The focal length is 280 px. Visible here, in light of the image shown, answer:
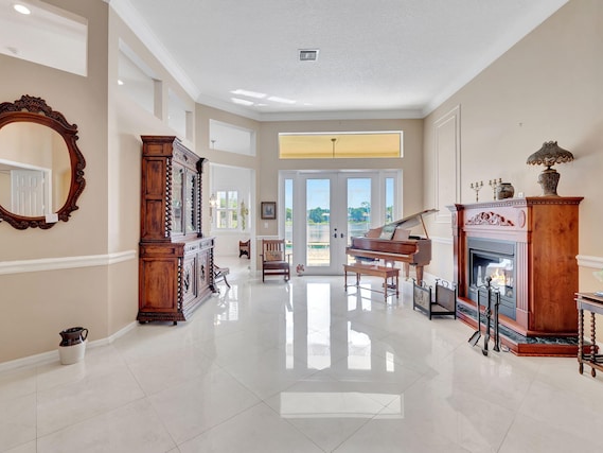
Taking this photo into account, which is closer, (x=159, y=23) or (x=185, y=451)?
(x=185, y=451)

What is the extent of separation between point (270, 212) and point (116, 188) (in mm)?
3713

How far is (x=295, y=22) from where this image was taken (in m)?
3.45

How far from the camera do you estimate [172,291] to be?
353 centimetres

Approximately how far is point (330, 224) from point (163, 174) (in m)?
4.05

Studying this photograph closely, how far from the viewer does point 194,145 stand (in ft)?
17.6

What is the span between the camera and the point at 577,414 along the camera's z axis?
6.50 feet

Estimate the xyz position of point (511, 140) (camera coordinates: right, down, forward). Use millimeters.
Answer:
(2805, -1155, 3911)

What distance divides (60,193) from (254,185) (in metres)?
4.10

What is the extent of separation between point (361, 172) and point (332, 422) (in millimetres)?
5569

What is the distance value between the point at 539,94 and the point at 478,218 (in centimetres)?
157

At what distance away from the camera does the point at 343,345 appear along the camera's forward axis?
3.00 metres

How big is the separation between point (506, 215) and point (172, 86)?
513 centimetres

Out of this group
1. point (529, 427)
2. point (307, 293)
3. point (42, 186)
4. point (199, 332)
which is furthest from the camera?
point (307, 293)

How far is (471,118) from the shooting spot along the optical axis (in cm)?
477

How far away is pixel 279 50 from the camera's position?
401 centimetres

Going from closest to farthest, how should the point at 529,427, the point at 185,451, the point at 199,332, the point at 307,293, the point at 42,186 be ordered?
the point at 185,451 < the point at 529,427 < the point at 42,186 < the point at 199,332 < the point at 307,293

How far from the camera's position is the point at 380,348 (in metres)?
2.95

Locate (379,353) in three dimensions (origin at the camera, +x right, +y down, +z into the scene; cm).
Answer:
(77, 126, 282)

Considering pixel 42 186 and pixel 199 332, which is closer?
pixel 42 186

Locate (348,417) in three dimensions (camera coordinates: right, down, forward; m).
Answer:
(0.31, 1.27, 1.89)

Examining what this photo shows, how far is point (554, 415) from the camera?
1967mm

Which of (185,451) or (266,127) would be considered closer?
(185,451)
